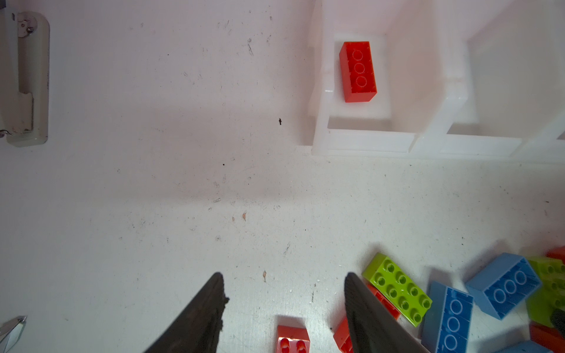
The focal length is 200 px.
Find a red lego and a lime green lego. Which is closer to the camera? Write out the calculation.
Red lego: pixel (356, 61), depth ≈ 23.7 cm
Lime green lego: pixel (383, 274), depth ≈ 20.7 cm
Depths: 20.7 < 23.7
Closer to the camera: lime green lego
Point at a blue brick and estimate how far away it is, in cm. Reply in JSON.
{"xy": [507, 281], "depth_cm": 21.3}
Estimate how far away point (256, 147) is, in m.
0.238
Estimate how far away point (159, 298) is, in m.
0.206
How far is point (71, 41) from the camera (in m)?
0.242
